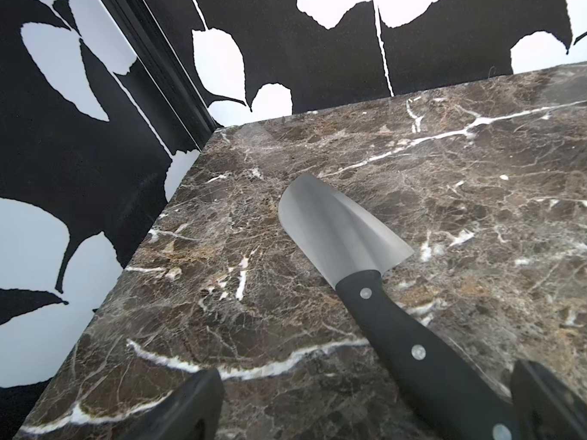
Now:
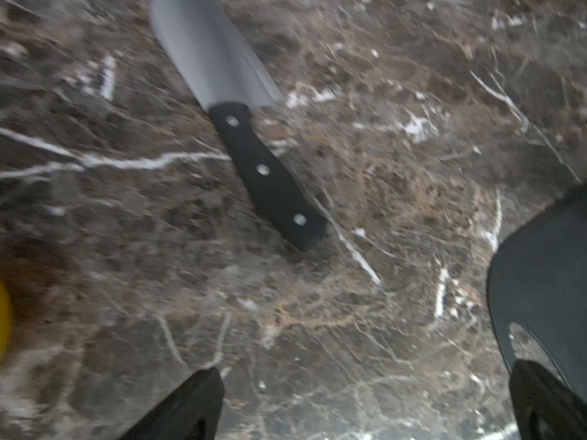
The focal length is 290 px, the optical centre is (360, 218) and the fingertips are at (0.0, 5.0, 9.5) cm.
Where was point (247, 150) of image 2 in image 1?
[389, 327]
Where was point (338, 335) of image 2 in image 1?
out of view
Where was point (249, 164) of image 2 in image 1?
[397, 346]
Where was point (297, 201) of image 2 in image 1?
[484, 398]
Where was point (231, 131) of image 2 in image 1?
[364, 306]
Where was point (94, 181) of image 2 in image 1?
[220, 402]
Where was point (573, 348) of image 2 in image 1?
out of view
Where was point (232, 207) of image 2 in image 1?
[382, 418]
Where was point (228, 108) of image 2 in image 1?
[357, 280]
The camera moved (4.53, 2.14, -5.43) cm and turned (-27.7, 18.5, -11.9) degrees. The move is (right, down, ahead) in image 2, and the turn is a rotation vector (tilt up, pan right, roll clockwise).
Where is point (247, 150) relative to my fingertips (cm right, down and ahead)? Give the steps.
In image 1: (389, 327)
Lens distortion: small
Without the rotation = (389, 327) rotated by (27.7, -18.5, 11.9) degrees = (286, 176)
Parallax in x = 286 - 247 = 39 px
Pixels from centre = 286 - 360 = -74 px
Depth = (focal length × move right - pixels from centre × move ahead) / parallax = (290 × 4.53 - (-74) × (-5.43)) / 39 = (1313.7 - 401.82) / 39 = 911.88 / 39 = 23.4 cm
Right of the camera ≈ -9.1 cm
Down from the camera ≈ -5.1 cm
From the fingertips = (right, down, depth) - fingertips = (-9.1, -5.1, 23.4) - (0.0, 5.0, 9.5) = (-9.1, -10.1, 13.9) cm
Is that point where the fingertips would close? no
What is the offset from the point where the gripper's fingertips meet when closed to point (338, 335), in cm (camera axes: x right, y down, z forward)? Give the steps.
In image 1: out of view, so can't triangulate
Depth by eye ≈ 21.8 cm
Right of the camera ≈ -1.6 cm
Down from the camera ≈ 8.2 cm
From the fingertips = (right, down, depth) - fingertips = (-1.6, 8.2, 21.8) - (0.0, 5.0, 9.5) = (-1.6, 3.2, 12.3) cm
Is that point where the fingertips would close? no
